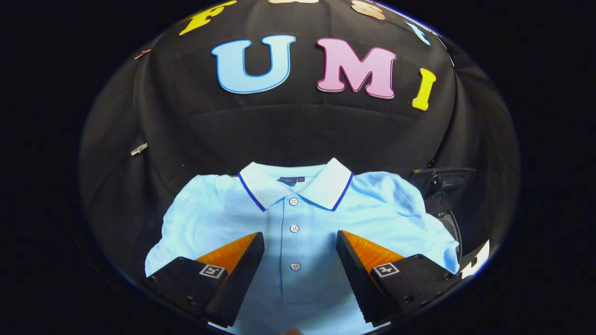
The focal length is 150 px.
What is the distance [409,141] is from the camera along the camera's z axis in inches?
28.21

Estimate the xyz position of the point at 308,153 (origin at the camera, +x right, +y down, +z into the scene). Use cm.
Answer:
(3.3, -9.3, 73.5)

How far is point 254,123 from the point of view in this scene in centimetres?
59.9

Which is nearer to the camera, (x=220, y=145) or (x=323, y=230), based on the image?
(x=323, y=230)

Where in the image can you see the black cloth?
[139,209]

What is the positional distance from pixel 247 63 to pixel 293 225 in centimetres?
63.9

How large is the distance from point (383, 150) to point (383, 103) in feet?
1.01

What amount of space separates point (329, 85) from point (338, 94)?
2.33 inches

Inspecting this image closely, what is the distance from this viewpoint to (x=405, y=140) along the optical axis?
0.71 meters

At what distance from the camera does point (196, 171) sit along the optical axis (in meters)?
0.69

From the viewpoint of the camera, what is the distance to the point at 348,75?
19.09 inches

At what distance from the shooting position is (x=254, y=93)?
0.51 metres

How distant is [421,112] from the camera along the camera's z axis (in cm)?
58.8

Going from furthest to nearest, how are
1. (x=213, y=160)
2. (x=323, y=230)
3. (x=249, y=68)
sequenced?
(x=213, y=160)
(x=249, y=68)
(x=323, y=230)

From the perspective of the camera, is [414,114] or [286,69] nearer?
[286,69]

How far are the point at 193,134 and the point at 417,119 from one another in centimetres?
120.1

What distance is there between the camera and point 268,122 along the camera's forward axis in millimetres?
607

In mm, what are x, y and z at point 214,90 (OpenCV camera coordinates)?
(-364, -380, 456)
